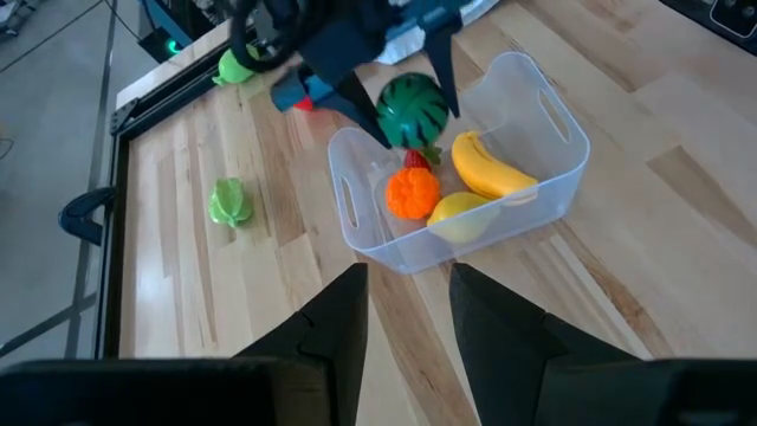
how wide the orange located at (413, 192) is? A rough figure will do.
Approx. 5 cm.
At what distance from the camera does the yellow banana located at (487, 168) appear? A rough figure will do.
Approx. 33 cm.
